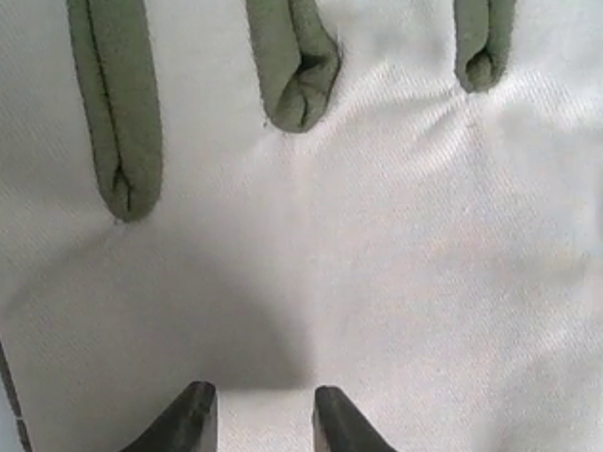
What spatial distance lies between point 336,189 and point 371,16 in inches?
1.19

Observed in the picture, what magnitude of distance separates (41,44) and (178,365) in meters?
0.06

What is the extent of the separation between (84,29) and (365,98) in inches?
1.95

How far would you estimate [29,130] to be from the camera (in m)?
0.11

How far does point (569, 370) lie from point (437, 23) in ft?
0.24

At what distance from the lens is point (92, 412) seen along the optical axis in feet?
0.40

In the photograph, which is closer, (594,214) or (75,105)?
(75,105)

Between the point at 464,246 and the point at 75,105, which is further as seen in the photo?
the point at 464,246

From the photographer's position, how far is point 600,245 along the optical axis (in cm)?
14.7

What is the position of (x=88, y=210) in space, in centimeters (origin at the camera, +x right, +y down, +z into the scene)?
(-3.4, -0.2, 11.9)

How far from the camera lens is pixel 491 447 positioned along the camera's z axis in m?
0.16

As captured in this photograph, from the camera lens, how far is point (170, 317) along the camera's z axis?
129 mm

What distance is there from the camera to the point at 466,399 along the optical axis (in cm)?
15.2

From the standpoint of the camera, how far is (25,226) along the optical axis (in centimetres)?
11.3

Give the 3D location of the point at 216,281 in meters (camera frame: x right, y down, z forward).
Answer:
(-0.015, 0.010, 0.132)

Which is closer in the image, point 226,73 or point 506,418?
point 226,73

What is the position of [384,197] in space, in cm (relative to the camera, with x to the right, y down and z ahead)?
(1.5, -0.5, 14.1)

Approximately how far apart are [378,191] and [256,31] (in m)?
0.04

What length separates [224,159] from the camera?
0.426ft

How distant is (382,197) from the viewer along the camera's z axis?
141mm

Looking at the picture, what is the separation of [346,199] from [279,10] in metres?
0.04
